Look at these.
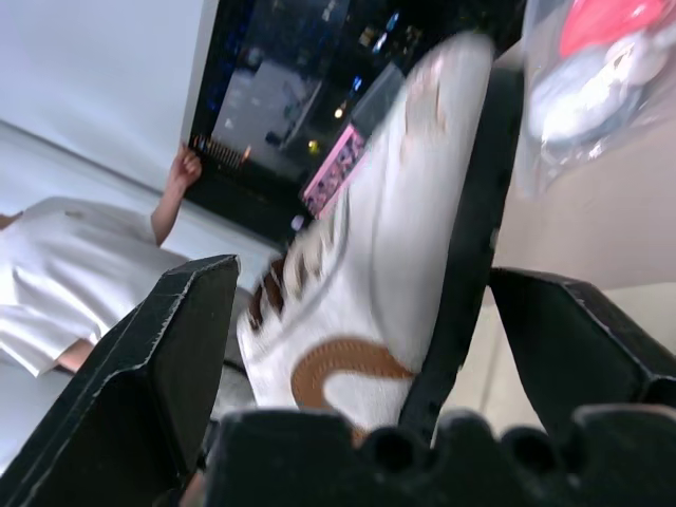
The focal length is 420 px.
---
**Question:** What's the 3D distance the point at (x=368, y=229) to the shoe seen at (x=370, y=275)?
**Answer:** 11 mm.

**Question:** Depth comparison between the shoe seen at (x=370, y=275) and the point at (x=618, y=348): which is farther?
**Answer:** The shoe seen at (x=370, y=275).

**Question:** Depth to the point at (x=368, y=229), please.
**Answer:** 97 mm.

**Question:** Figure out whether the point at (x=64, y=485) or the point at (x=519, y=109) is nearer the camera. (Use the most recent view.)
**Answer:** The point at (x=64, y=485).

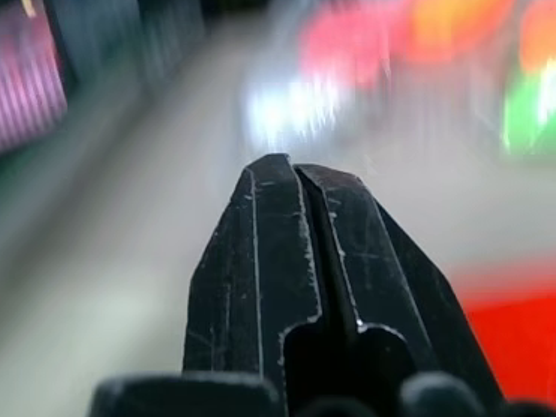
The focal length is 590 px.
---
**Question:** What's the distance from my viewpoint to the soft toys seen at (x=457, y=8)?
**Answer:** 451 mm.

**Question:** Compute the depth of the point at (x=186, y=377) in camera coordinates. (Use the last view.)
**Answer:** 51 mm.

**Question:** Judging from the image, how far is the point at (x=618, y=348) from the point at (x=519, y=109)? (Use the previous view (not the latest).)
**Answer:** 61 mm.

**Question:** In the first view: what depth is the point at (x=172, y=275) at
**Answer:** 76 mm.

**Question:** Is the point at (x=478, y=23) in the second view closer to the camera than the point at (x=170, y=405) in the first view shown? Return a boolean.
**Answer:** False

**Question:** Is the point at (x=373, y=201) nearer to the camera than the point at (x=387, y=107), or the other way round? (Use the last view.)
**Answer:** The point at (x=373, y=201).

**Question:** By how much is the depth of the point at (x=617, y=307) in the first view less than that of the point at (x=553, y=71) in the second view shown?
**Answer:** 267 mm.

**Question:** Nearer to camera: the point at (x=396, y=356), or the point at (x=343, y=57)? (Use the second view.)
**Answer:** The point at (x=396, y=356).

